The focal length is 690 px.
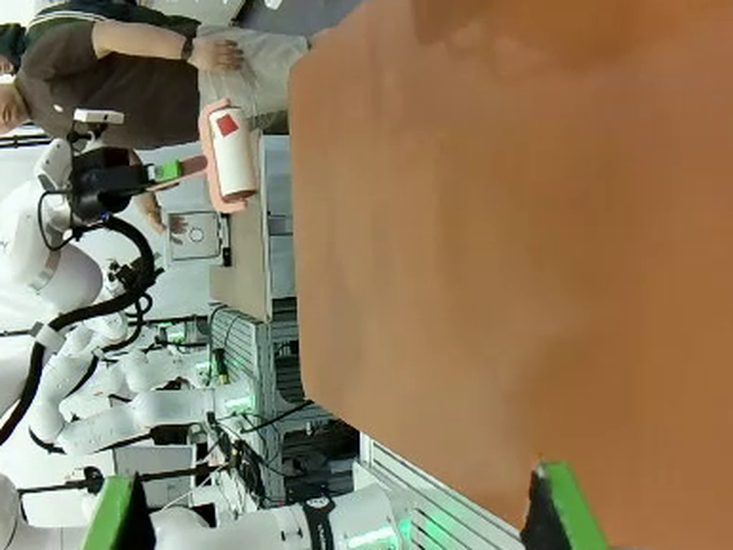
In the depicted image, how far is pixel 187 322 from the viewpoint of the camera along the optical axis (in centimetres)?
341.4

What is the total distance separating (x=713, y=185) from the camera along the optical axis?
0.401m

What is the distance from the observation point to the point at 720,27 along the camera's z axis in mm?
380

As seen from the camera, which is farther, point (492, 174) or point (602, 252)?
point (492, 174)

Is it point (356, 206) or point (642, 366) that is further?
point (356, 206)

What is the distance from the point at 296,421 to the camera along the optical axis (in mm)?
2544

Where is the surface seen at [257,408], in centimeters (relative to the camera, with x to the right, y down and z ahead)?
(-39.0, 47.7, 242.3)

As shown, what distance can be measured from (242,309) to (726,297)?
7.638ft

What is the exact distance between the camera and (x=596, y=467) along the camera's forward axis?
0.518 m

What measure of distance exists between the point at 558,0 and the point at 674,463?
379 millimetres

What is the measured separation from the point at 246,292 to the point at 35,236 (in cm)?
161.4

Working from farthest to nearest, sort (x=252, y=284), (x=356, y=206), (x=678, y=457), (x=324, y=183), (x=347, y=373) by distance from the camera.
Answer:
(x=252, y=284) → (x=324, y=183) → (x=347, y=373) → (x=356, y=206) → (x=678, y=457)

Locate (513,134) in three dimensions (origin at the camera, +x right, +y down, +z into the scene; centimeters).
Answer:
(13.6, -13.2, 62.4)

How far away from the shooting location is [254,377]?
251.3 centimetres

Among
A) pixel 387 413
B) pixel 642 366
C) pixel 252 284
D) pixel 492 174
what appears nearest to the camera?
pixel 642 366

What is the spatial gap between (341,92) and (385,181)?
0.249 metres

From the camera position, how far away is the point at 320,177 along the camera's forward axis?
4.011 ft

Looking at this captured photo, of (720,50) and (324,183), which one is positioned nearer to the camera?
(720,50)

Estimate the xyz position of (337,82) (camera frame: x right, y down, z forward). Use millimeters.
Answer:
(-46, -317, 1105)

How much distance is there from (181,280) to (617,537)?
307.9 centimetres

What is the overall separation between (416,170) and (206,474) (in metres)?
2.681

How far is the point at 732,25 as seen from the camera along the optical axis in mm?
371

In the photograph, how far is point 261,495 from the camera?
8.480 ft
